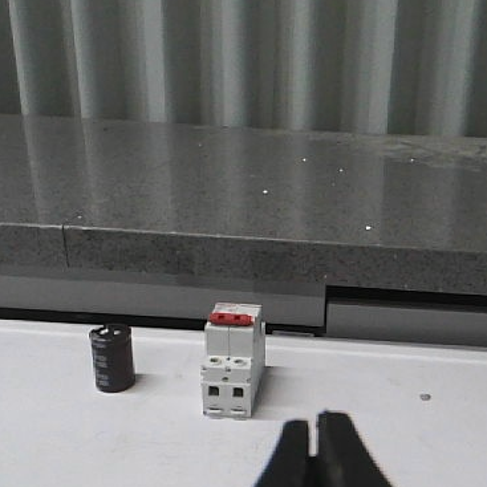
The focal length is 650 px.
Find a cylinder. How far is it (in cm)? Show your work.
Position in the image: (110, 340)
Edge pixels: (109, 324), (115, 391)
Apparent size = √((115 - 109)² + (391 - 324)²) = 67 px
True size ≈ 5.2 cm
Distance = focal length × true size / apparent size = 650 × 5.2 / 67 = 50.4 cm
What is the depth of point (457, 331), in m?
0.596
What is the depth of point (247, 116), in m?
1.086
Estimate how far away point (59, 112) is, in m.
1.122
